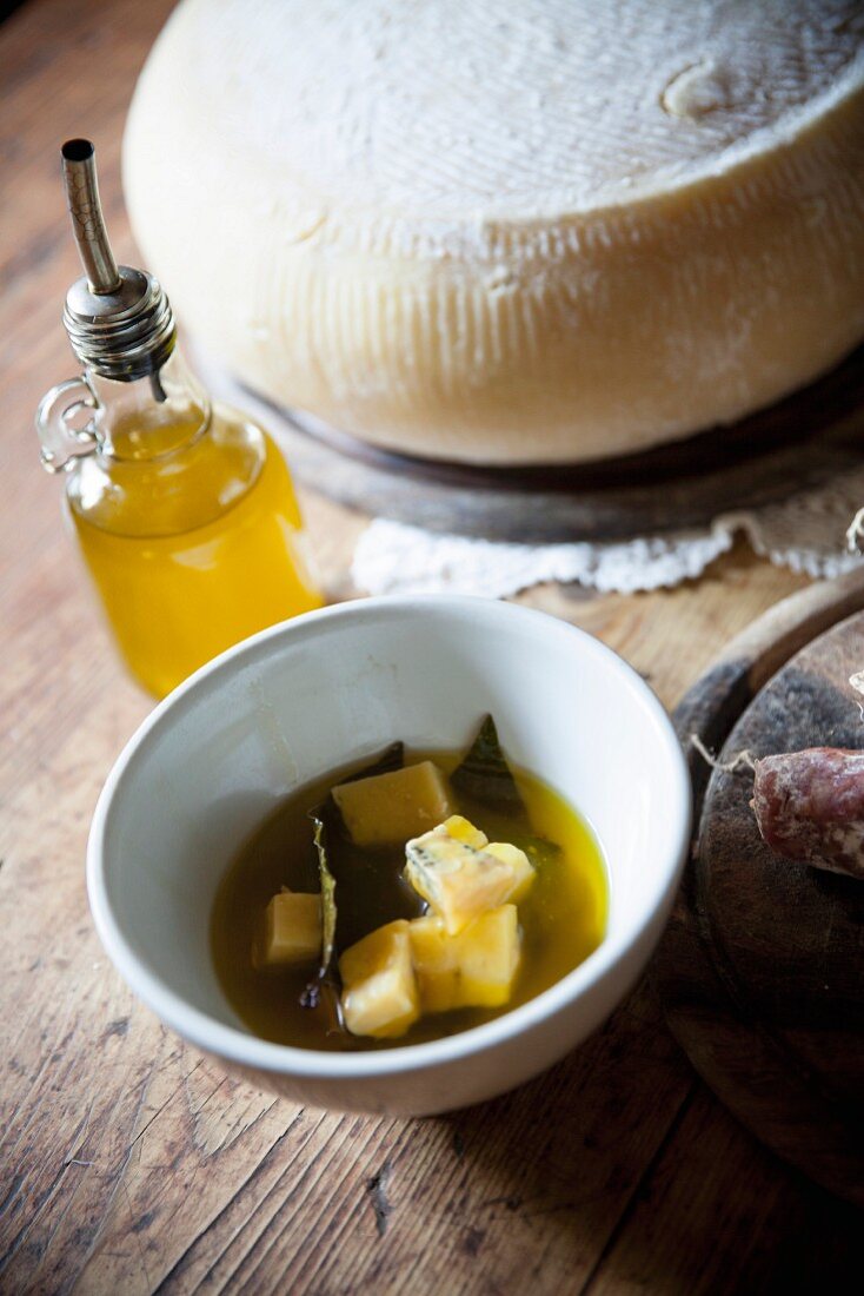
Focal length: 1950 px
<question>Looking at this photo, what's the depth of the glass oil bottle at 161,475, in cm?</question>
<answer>54.8 centimeters from the camera.</answer>
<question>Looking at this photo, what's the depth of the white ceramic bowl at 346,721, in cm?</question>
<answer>50.7 centimeters from the camera.</answer>
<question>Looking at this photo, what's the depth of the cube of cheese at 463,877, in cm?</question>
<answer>44.3 centimeters from the camera.</answer>
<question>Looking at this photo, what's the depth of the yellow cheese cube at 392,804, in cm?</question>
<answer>49.2 centimeters from the camera.</answer>
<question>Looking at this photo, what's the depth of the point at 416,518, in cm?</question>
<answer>63.0 centimeters from the camera.</answer>
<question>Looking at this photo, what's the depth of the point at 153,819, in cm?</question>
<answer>46.6 centimeters from the camera.</answer>
